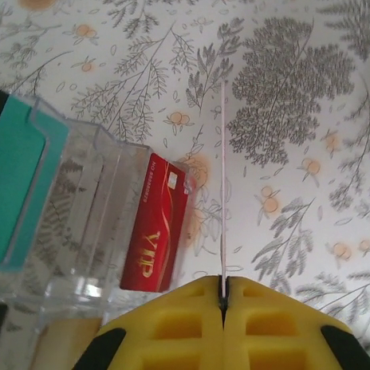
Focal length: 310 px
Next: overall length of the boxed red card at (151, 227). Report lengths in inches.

3.3 inches

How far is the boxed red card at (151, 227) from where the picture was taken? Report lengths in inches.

7.8 inches

